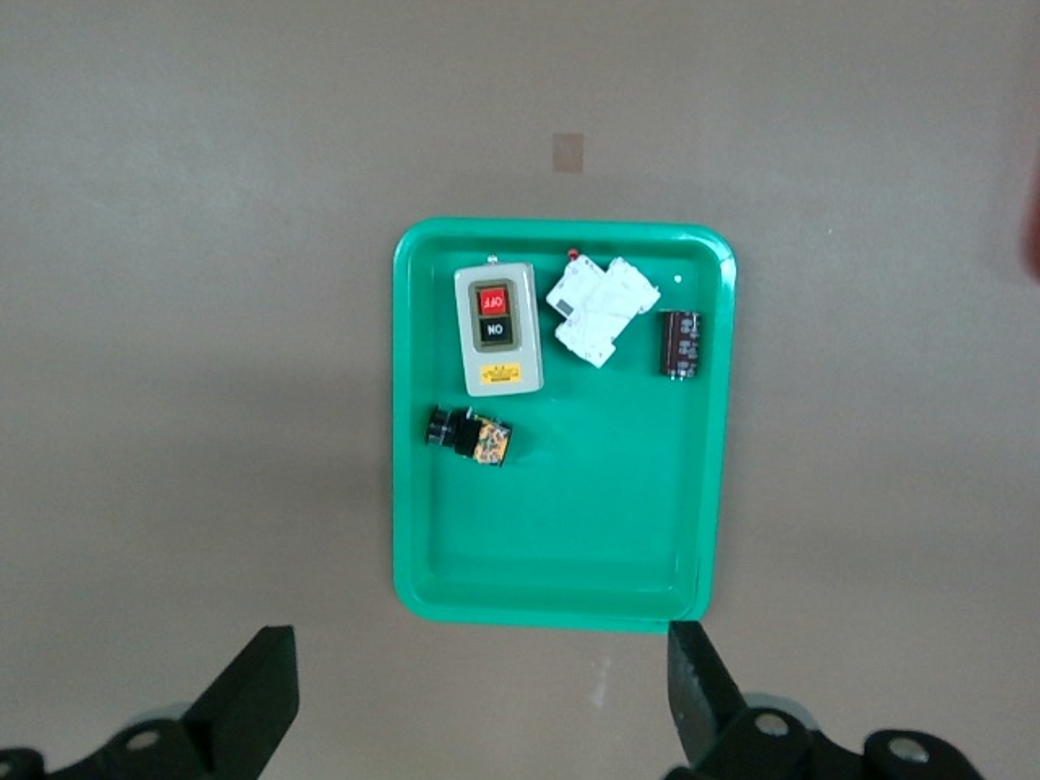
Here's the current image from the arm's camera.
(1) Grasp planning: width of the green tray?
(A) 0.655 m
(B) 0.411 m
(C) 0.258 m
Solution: (C) 0.258 m
